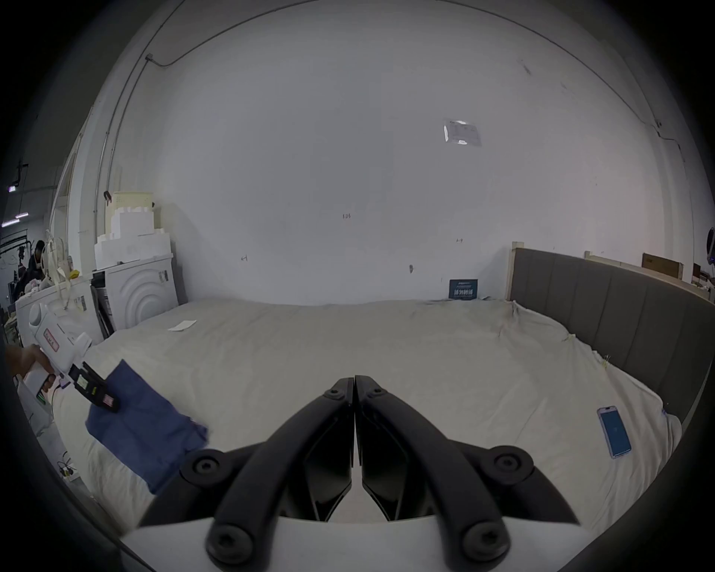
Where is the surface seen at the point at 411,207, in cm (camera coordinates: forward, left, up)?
(102.3, -27.7, 41.0)

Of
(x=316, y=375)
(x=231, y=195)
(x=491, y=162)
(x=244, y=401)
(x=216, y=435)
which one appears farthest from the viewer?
(x=231, y=195)

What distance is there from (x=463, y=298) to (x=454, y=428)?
0.91 metres

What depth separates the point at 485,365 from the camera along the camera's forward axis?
0.49 meters

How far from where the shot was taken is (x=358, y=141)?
958mm

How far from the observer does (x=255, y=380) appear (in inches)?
18.75

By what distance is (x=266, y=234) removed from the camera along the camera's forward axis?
1117 mm

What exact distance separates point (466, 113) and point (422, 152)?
1.391 feet

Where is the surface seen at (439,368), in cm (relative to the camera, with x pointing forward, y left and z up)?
(51.5, -22.0, -22.1)

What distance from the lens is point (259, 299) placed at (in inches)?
47.68

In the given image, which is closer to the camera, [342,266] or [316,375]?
[316,375]

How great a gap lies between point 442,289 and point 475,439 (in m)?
0.90

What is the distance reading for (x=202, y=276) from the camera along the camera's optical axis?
4.008 ft

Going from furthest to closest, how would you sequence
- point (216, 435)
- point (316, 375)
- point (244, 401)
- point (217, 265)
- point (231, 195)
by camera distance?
point (217, 265) > point (231, 195) > point (316, 375) > point (244, 401) > point (216, 435)

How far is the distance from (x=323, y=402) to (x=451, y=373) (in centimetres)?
51.6

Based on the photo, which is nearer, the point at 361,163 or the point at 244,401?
the point at 244,401

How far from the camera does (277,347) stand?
655 millimetres

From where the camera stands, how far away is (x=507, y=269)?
40.05 inches

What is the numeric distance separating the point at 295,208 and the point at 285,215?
0.07 meters

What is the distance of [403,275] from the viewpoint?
43.61 inches

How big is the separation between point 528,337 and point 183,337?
1.30 meters

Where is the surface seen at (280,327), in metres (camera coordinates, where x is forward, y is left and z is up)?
(0.820, 0.316, -0.166)

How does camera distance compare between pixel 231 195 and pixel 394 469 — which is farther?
pixel 231 195
